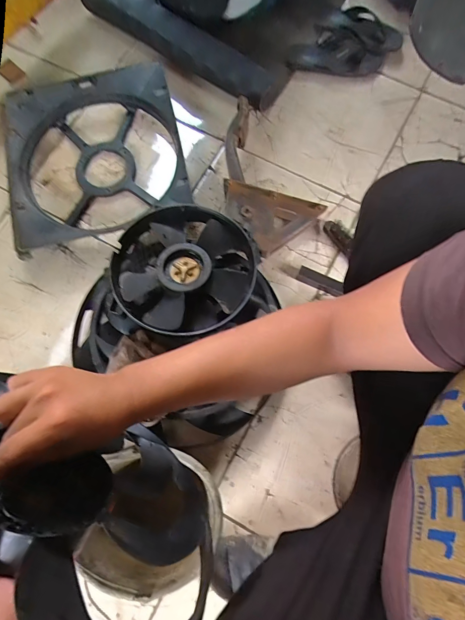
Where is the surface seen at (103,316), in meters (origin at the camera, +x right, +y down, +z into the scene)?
(-0.284, 0.016, 0.744)

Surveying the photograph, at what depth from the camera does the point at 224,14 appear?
980 millimetres

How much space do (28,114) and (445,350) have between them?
1.025m

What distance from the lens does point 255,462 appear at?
719 mm

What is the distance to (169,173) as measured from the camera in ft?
2.893

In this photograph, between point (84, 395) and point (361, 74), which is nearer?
point (84, 395)

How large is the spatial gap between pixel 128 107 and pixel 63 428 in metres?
0.880

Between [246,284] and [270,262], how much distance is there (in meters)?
0.132

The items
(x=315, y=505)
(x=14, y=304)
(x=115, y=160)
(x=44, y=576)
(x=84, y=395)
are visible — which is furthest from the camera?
(x=115, y=160)

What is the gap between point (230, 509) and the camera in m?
0.697

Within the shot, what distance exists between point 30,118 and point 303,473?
1055mm

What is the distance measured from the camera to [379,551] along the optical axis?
34.6cm

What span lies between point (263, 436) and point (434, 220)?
0.535 m

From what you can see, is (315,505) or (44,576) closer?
(44,576)

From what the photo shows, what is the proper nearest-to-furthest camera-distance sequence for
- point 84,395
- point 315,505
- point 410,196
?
point 84,395, point 410,196, point 315,505

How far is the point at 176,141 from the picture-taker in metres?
0.902

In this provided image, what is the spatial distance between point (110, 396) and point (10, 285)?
2.080 feet

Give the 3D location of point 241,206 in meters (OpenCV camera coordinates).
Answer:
(0.021, -0.245, 0.822)

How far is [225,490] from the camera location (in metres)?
0.707

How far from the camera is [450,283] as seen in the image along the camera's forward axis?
266 mm

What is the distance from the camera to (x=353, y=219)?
0.836 metres

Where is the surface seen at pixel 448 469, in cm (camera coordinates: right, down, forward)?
(17.7, 13.2, 27.3)
